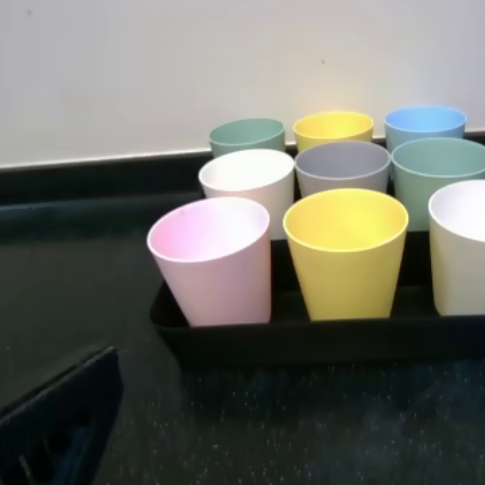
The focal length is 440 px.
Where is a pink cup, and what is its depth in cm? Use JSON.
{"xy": [208, 240], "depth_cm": 29.3}
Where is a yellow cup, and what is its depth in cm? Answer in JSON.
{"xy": [345, 222], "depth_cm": 30.3}
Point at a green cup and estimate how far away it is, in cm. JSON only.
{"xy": [435, 162], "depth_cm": 35.8}
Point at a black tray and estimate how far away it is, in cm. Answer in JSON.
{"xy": [426, 336], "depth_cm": 26.9}
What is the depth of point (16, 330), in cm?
34.4
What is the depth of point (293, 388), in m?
0.275
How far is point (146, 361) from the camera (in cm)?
30.5
